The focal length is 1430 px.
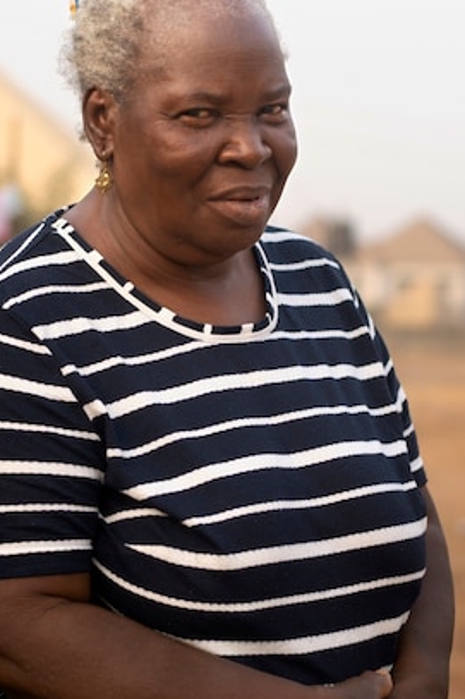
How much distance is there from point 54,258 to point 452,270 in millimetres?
60357

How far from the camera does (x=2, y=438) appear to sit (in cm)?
158

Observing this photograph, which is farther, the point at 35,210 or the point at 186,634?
the point at 35,210

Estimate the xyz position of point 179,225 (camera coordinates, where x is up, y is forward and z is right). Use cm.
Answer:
(15, 170, -6)

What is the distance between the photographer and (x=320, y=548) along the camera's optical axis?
66.3 inches

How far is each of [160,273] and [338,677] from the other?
53cm

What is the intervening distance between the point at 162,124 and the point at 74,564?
513mm

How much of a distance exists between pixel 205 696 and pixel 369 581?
11.0 inches

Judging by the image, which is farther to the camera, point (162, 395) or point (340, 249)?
point (340, 249)

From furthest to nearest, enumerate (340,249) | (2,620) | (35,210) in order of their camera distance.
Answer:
(340,249) > (35,210) > (2,620)

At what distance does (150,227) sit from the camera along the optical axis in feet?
5.64

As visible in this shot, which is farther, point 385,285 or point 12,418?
point 385,285

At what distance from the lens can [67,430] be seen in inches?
62.4

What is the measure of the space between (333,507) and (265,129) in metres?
0.45

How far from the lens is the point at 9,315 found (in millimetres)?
1628

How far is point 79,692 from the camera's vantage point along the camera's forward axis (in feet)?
5.14

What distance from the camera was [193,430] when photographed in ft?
5.39

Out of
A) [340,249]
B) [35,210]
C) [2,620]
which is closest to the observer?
[2,620]

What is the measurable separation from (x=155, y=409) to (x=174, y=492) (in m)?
0.10

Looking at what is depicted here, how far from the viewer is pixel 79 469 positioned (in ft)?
5.20

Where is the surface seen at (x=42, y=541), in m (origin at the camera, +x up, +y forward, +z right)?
(-0.21, 1.57, -0.21)

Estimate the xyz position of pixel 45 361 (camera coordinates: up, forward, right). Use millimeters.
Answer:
(-13, 1608, -211)

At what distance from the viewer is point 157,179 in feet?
5.53
